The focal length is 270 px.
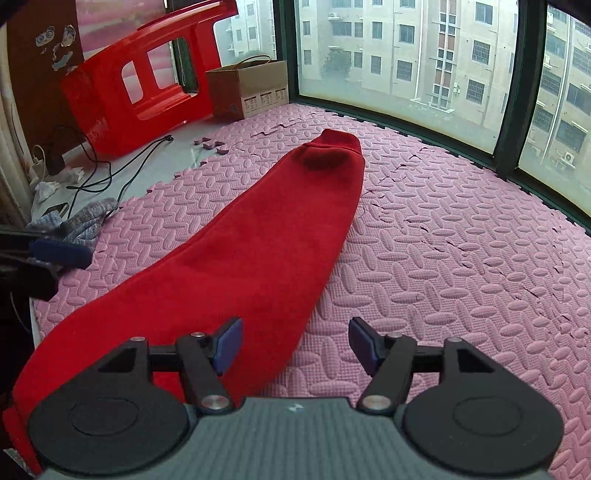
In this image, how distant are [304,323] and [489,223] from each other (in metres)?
0.294

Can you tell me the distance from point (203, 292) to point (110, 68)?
0.585 metres

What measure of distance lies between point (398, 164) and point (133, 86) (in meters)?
0.946

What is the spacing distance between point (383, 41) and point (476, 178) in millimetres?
370

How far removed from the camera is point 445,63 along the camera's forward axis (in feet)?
1.291

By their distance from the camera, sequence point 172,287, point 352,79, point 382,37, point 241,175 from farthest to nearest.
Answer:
1. point 352,79
2. point 382,37
3. point 241,175
4. point 172,287

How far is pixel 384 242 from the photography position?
0.946ft

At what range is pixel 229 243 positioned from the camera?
264mm

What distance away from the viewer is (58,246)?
5.74 inches

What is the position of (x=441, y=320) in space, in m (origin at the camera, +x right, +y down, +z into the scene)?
(0.130, 0.058, 0.216)

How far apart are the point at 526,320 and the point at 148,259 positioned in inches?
16.46

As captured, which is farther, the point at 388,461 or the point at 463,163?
the point at 463,163

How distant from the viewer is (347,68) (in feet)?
1.835

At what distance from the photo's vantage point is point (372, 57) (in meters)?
0.498

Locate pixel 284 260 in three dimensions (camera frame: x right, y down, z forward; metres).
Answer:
(-0.010, 0.004, 0.250)

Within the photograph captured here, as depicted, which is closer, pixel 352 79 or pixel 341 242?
pixel 341 242

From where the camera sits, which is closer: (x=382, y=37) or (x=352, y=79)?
(x=382, y=37)

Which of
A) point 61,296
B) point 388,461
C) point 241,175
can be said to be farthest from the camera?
point 241,175

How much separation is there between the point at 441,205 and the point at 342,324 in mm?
233

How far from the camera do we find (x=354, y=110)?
0.603 meters

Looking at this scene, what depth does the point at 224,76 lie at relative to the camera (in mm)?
554

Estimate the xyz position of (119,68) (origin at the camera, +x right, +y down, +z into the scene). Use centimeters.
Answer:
(-39.4, -42.0, 40.9)

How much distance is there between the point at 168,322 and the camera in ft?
0.599
